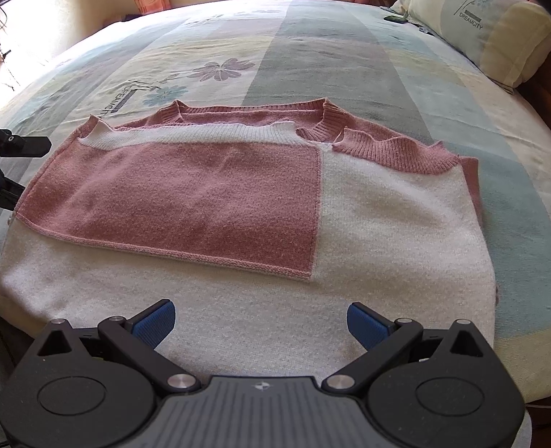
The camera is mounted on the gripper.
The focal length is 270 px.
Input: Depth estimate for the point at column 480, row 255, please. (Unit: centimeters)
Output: Looks like 16.0 centimeters.
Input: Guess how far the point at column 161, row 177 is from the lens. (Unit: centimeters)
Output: Looks like 21.6 centimeters.
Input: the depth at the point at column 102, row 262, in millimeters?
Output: 182 millimeters from the camera.
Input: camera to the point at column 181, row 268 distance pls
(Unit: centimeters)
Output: It's roughly 17.8 centimeters from the lens.
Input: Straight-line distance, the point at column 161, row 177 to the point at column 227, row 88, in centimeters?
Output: I get 21.2 centimeters.
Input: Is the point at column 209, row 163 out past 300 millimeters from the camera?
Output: No.
